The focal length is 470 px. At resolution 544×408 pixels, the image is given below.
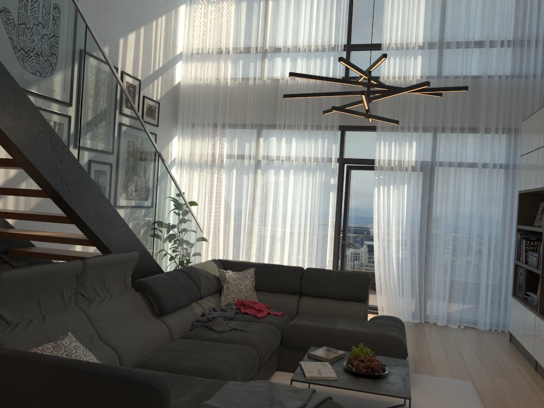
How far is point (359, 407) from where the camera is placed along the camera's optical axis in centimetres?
328

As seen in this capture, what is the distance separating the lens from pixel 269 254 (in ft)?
20.9

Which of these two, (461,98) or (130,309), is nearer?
(130,309)

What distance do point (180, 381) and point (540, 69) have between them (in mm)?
5356

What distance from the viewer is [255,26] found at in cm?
645

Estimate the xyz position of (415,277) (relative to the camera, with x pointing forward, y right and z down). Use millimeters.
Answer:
(5839, 1781, 912)

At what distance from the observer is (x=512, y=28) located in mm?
5640

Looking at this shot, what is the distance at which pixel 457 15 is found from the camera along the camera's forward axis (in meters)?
5.78

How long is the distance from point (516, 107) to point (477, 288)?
225 centimetres

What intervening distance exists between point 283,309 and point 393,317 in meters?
1.03

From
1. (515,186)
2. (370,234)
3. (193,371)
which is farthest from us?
(370,234)

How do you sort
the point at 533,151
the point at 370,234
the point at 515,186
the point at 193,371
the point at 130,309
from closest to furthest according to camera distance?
the point at 193,371
the point at 130,309
the point at 533,151
the point at 515,186
the point at 370,234

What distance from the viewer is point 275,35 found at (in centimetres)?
653

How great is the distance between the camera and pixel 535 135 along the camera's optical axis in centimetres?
473

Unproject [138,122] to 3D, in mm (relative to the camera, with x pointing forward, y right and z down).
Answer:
(3718, -1054, -644)

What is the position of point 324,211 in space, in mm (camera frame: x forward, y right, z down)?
(6172, 692, 94)

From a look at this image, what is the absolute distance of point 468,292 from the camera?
572cm

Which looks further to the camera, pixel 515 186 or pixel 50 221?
pixel 515 186

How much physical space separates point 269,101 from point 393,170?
193 centimetres

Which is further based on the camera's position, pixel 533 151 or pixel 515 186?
pixel 515 186

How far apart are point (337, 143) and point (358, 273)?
2.16m

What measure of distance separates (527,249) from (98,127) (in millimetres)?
4352

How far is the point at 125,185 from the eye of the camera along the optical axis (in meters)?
3.60
